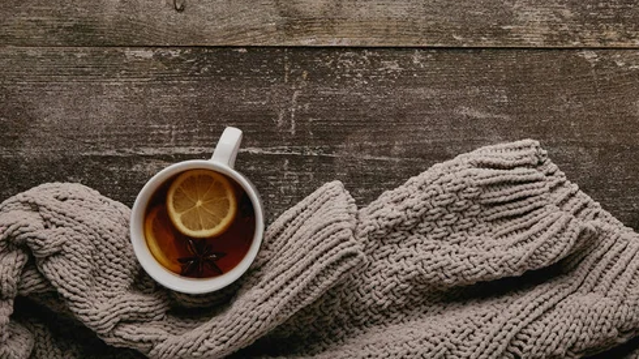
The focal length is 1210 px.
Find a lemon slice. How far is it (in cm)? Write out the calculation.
Location: (201, 202)
Endpoints: (170, 187), (232, 219)
Size in the image = sqrt((232 - 170)^2 + (219 - 187)^2) = 70 px
Actual size ≈ 4.7 cm
Depth = focal length * actual size / size in the image = 1210 * 4.7 / 70 = 81.2 cm
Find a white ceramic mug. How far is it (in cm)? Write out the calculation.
Location: (166, 174)
Endpoints: (167, 287), (236, 128)
Size in the image = sqrt((236 - 167)^2 + (287 - 128)^2) = 173 px
Actual size ≈ 11.6 cm
Depth = focal length * actual size / size in the image = 1210 * 11.6 / 173 = 81.1 cm
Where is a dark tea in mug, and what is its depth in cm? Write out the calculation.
Location: (200, 223)
Endpoints: (146, 240), (252, 208)
Size in the image = sqrt((252 - 146)^2 + (240 - 208)^2) = 111 px
Actual size ≈ 7.5 cm
Depth = focal length * actual size / size in the image = 1210 * 7.5 / 111 = 81.8 cm
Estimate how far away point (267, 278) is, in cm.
82.3
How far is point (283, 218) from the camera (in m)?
0.840
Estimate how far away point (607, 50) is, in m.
0.872
